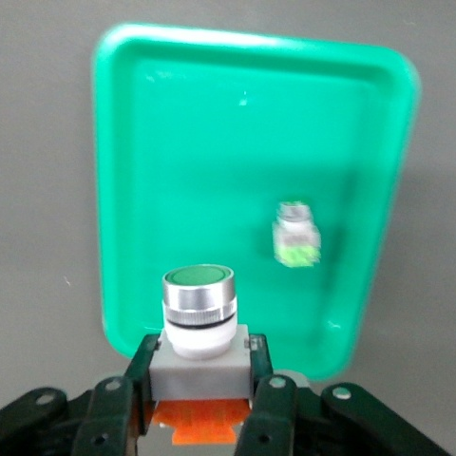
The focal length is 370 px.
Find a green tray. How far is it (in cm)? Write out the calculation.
Pixel: (222, 125)
Edges: (98, 189), (388, 216)
Span in pixels = √((388 − 98)² + (216 − 189)²) = 291 px
Real span ≈ 26.3 cm
Distance = focal length × real span ÷ span in pixels = 370 × 26.3 ÷ 291 = 33.4 cm
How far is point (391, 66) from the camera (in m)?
0.283
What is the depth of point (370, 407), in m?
0.103
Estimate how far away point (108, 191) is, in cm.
33.9
